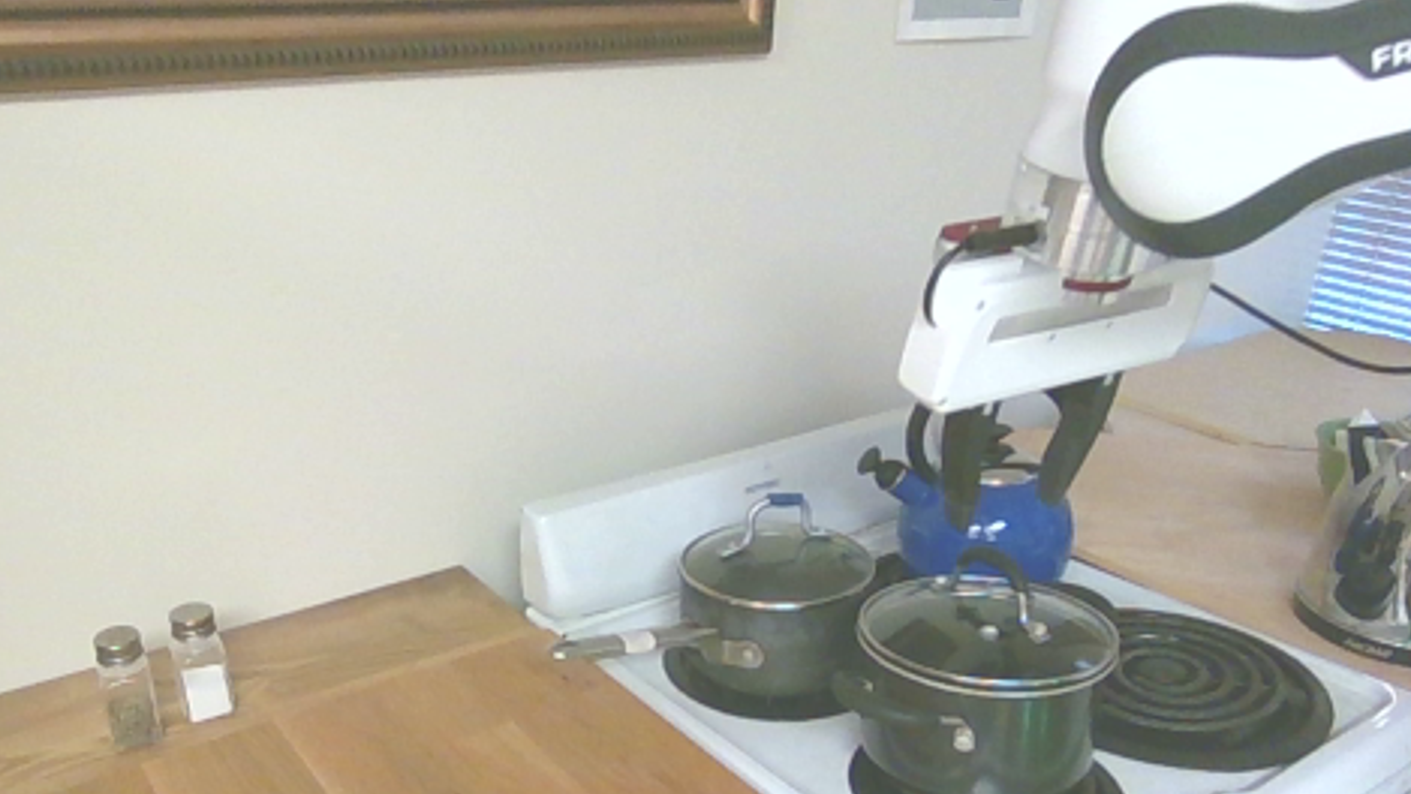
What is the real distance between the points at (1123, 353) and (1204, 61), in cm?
25.7
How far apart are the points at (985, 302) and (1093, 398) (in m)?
0.142
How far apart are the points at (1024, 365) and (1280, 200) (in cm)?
20.3
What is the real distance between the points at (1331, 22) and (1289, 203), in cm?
6.5
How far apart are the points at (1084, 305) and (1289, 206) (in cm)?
19.7
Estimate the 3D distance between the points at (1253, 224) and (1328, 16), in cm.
7.7
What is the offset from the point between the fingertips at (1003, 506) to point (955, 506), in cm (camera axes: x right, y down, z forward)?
-3.7, 0.1, -1.9
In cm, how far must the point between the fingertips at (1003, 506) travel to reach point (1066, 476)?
4.2
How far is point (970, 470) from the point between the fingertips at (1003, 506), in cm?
6.3
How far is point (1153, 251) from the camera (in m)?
0.523
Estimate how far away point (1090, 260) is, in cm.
62.3
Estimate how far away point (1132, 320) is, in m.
0.688
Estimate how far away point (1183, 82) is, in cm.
47.2
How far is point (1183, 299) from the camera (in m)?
0.697
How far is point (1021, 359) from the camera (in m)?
0.665
